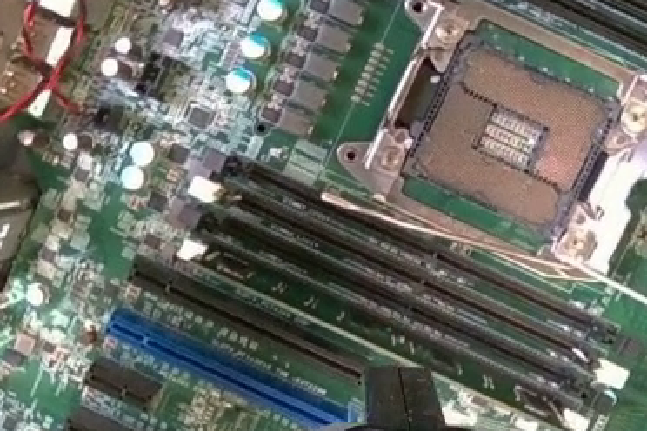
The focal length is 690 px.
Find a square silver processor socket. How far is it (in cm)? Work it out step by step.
Pixel: (506, 127)
Opposite edges: (400, 84), (629, 190)
Size in the image = √((629 − 400)² + (190 − 84)²) = 252 px
Actual size ≈ 8.3 cm
Depth = focal length × actual size / size in the image = 690 × 8.3 / 252 = 22.7 cm
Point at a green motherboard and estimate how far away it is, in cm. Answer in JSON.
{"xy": [226, 14], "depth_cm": 23.5}
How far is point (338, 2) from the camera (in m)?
0.226
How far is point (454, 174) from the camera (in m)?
0.233
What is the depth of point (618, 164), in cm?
22.6
